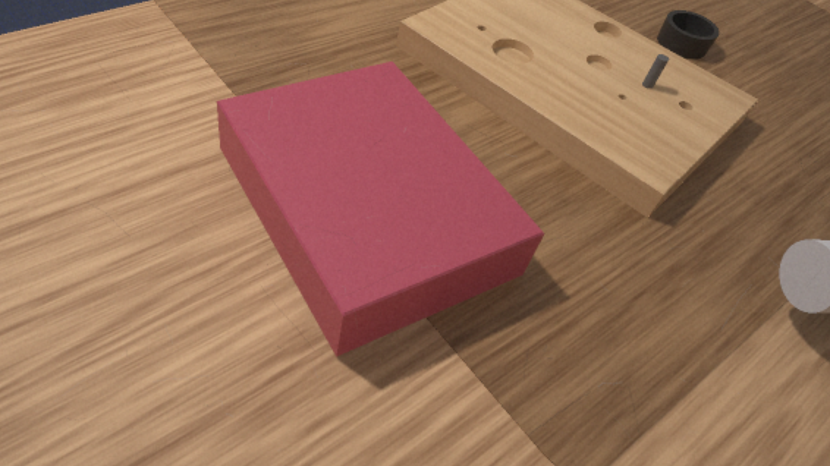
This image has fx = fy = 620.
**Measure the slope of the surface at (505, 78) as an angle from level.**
1 deg.

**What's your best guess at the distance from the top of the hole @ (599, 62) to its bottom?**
0.004 metres.

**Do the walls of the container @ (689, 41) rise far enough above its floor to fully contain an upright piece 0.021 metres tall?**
No.

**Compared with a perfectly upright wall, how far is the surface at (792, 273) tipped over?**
0 deg.

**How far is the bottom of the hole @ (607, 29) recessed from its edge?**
0.007 metres.

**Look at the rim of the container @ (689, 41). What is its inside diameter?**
0.028 metres.

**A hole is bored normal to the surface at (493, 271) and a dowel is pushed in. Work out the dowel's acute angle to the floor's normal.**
90 deg.

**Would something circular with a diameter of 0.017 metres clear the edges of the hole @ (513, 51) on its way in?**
Yes.

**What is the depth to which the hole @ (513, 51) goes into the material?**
0.006 metres.

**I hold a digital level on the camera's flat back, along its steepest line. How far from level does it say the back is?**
41 deg.

